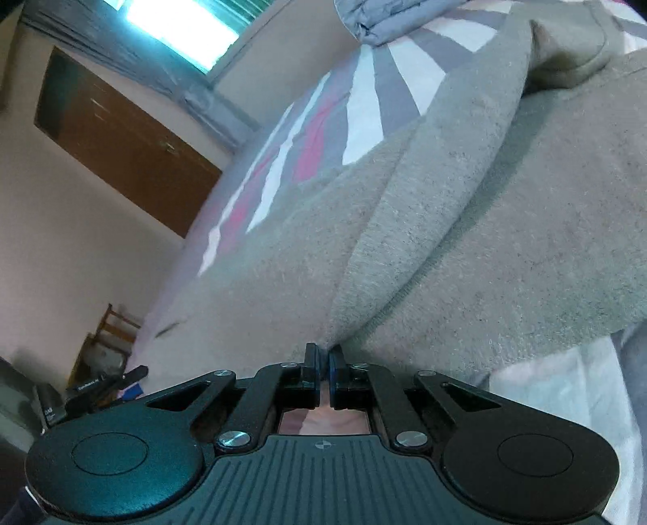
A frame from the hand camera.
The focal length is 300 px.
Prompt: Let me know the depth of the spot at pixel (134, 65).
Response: about 1.06m

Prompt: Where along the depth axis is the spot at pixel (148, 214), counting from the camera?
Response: about 2.09m

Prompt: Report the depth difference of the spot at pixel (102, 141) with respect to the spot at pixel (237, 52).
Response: about 0.32m

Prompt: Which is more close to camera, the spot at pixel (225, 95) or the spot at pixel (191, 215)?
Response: the spot at pixel (225, 95)

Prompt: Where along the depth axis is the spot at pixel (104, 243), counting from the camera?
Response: about 1.76m

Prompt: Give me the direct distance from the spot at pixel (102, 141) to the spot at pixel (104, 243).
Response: about 0.76m

